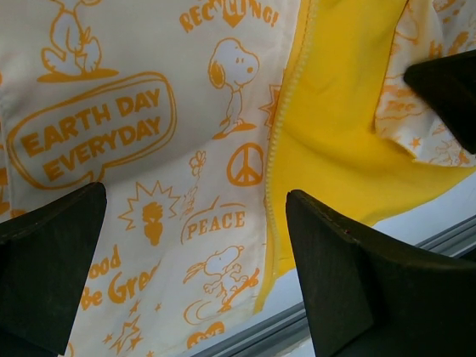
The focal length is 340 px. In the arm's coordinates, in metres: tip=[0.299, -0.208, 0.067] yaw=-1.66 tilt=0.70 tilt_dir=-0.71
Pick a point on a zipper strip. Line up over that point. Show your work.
Zipper strip: at (297, 68)
Where the gripper would land: (169, 169)
Gap right in the picture ≈ 0.075 m
Gap up in the picture ≈ 0.050 m
Picture right, in the arm's axes = (cos(yaw), sin(yaw)) = (cos(-1.66), sin(-1.66)) = (-0.089, -0.996)
Picture up, in the arm's axes = (-sin(yaw), cos(yaw)) = (0.996, -0.089)
Move = gap right × picture right + gap up × picture up = 0.075 × (-0.089, -0.996) + 0.050 × (0.996, -0.089) = (0.043, -0.079) m
Goal = tip + move = (0.299, -0.208) + (0.043, -0.079) = (0.342, -0.287) m
Distance to move = √(0.043² + (-0.079)²) = 0.090 m
Lined up to begin with (within 0.02 m)? 0.090 ≥ 0.02, so no
